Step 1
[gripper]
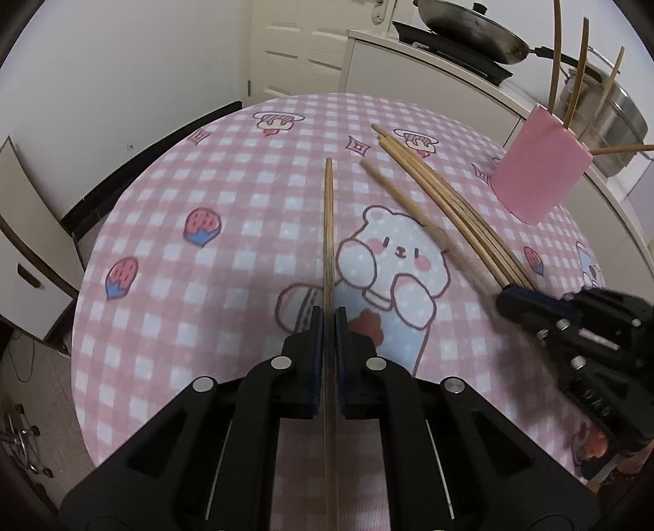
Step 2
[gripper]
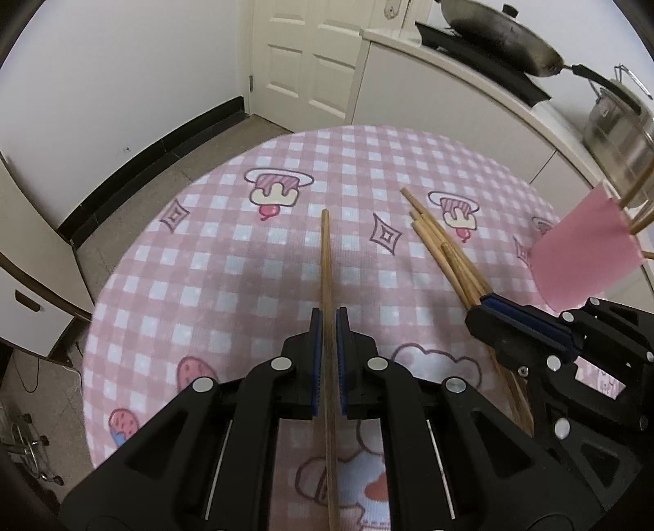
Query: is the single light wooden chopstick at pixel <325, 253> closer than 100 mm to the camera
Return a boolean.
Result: False
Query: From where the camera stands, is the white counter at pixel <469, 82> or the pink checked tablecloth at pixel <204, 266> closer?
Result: pink checked tablecloth
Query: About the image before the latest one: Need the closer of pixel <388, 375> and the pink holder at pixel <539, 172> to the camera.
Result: pixel <388, 375>
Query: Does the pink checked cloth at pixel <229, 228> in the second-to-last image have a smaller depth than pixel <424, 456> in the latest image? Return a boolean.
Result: False
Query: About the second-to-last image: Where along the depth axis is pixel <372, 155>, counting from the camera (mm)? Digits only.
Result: 216
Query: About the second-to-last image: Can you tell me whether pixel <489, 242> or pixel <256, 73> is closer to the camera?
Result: pixel <489, 242>
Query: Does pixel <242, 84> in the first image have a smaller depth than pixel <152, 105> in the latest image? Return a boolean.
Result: False
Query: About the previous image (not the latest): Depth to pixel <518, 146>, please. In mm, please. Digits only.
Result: 179
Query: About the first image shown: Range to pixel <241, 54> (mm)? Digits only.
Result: 1120
